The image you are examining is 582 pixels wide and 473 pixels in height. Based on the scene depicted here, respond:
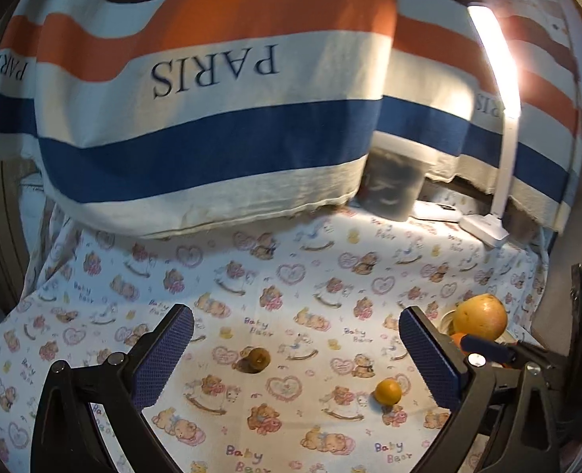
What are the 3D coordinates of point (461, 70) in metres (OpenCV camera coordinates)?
(0.252, -0.247, 0.231)

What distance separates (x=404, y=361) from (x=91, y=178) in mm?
412

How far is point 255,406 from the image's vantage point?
7.22 inches

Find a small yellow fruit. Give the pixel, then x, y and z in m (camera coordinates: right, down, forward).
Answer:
(388, 392), at (0.096, 0.154, 0.191)

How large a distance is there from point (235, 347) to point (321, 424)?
0.125 m

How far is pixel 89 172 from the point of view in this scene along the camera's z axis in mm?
175

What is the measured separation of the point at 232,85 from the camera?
0.189m

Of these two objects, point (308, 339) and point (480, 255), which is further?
point (480, 255)

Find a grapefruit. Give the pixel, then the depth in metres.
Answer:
(480, 317), 0.244 metres

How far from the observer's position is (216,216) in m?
0.222

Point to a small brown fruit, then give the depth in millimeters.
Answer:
[258,359], 219 millimeters

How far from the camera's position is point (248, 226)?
278 millimetres

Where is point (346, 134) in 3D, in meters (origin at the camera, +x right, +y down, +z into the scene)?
(0.053, -0.097, 0.214)

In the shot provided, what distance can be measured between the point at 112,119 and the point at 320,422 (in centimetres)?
34.1

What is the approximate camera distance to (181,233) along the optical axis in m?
0.218

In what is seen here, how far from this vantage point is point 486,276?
33.1cm

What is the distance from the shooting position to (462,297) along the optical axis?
1.127ft

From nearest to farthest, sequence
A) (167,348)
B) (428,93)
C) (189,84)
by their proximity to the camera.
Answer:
(167,348) < (189,84) < (428,93)

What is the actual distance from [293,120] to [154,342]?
8.03 inches

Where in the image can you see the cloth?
(296, 288)

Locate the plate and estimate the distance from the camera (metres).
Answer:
(447, 319), 0.311 metres

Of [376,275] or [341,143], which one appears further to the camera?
[376,275]
